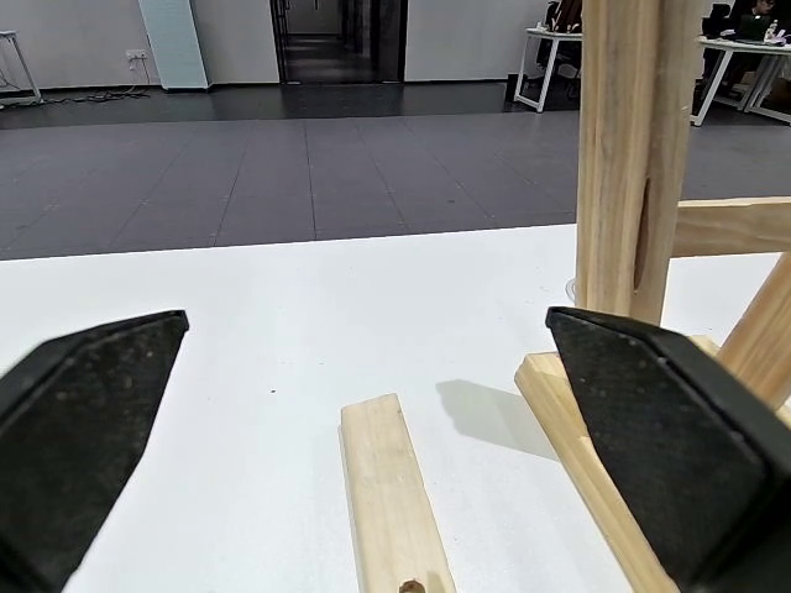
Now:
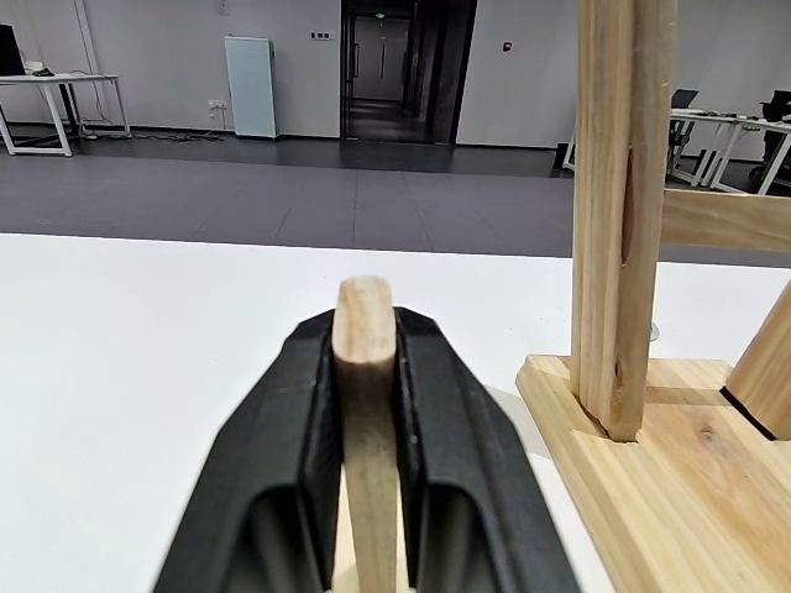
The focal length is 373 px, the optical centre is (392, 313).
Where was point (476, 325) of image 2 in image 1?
[467, 319]
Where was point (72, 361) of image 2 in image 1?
hidden
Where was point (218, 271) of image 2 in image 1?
[184, 285]
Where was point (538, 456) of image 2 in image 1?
[548, 460]
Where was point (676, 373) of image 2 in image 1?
hidden
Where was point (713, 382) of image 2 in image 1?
hidden
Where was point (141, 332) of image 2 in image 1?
hidden
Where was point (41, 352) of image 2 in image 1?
hidden
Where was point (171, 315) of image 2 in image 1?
hidden
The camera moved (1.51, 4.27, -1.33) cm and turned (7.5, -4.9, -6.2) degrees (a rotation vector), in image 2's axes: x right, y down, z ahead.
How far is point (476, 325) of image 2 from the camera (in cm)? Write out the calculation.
In image 1: (467, 319)
Lens distortion: small
Without the rotation = (467, 319) rotated by (-7.5, 4.9, 6.2) degrees = (498, 379)
Shift in y = 379 − 325 = 54 px
Pixels from centre = 379 − 313 = 66 px
Depth = (focal length × move down − pixels from centre × move ahead) ÷ shift = (373 × 4.27 − 66 × (-1.33)) ÷ 54 = (1592.71 − (-87.78)) ÷ 54 = 1680.49 ÷ 54 = 31.1 cm
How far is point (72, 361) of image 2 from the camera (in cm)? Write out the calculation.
In image 1: hidden, so can't triangulate
Depth by eye ≈ 24.9 cm
